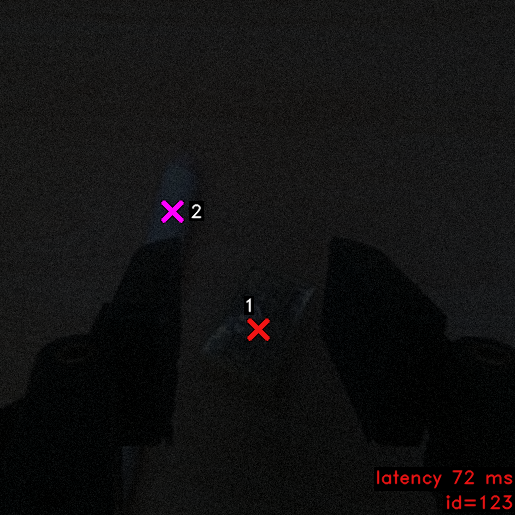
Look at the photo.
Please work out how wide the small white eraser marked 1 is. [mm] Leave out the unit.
21
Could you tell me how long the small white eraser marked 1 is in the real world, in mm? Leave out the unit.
32
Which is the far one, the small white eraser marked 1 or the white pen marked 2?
white pen
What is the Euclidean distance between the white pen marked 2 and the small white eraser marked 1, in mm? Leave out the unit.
49
